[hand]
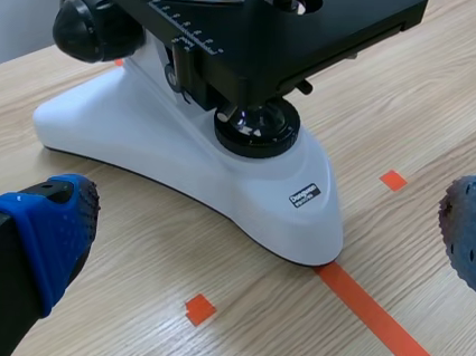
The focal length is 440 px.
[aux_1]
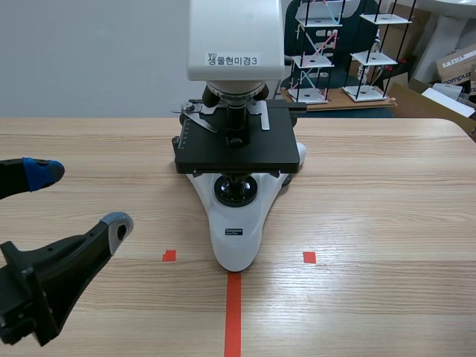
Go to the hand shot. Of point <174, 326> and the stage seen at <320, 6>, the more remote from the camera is point <174, 326>.
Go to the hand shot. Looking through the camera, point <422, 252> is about 35 centimetres away.
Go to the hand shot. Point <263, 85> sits 21 centimetres from the camera.
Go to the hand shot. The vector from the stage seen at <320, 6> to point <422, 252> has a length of 21 centimetres.
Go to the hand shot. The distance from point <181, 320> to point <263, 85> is 19 centimetres.
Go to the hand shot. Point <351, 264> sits 35 centimetres from the camera.
